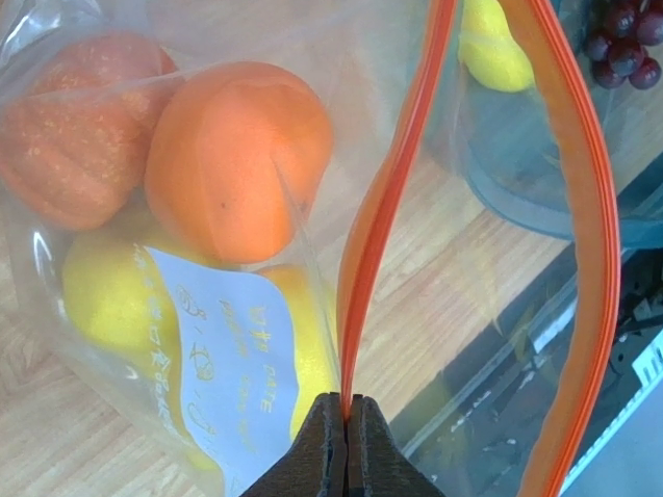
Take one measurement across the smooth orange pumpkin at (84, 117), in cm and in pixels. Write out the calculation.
True size ≈ 5.3 cm
Endpoints: (40, 74), (143, 175)
Size in pixels = √((143 − 40)² + (175 − 74)²) = 144 px
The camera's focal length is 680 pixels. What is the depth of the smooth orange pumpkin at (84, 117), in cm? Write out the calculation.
Depth = focal length × true size / size in pixels = 680 × 5.3 / 144 = 25.0 cm
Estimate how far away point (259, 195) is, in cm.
23.8
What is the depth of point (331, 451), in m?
0.108
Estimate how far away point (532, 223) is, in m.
0.352
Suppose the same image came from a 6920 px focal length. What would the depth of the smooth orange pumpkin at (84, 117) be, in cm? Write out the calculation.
Depth = focal length × true size / size in pixels = 6920 × 5.3 / 144 = 254.7 cm
